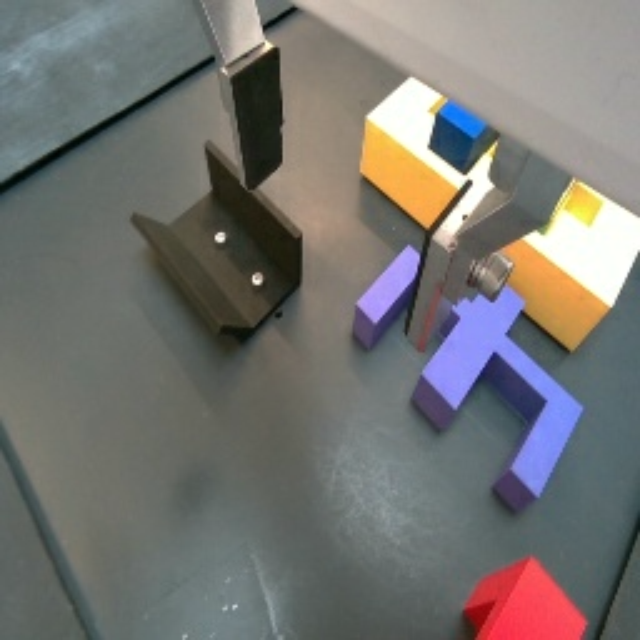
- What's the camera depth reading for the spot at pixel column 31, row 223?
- From the viewpoint of this photo, the spot at pixel column 31, row 223 is 368 millimeters away.
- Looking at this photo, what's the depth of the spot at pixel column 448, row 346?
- The spot at pixel column 448, row 346 has a depth from the camera of 289 millimeters.
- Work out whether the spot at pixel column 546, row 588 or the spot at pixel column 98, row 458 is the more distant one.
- Between the spot at pixel column 98, row 458 and the spot at pixel column 546, row 588, the one that lies farther from the camera is the spot at pixel column 98, row 458.
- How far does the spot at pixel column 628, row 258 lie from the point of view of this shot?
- The camera sees the spot at pixel column 628, row 258 at a depth of 298 millimeters.
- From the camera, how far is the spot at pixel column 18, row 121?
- The image puts the spot at pixel column 18, row 121 at a depth of 382 millimeters.
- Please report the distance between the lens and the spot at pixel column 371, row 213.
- Along the camera's viewing axis, the spot at pixel column 371, row 213 is 385 millimeters out.
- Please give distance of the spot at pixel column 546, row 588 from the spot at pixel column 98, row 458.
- The 3D distance between the spot at pixel column 546, row 588 and the spot at pixel column 98, row 458 comes to 284 millimeters.
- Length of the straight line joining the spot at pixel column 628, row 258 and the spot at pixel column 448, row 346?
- Straight-line distance, the spot at pixel column 628, row 258 to the spot at pixel column 448, row 346: 151 millimeters.
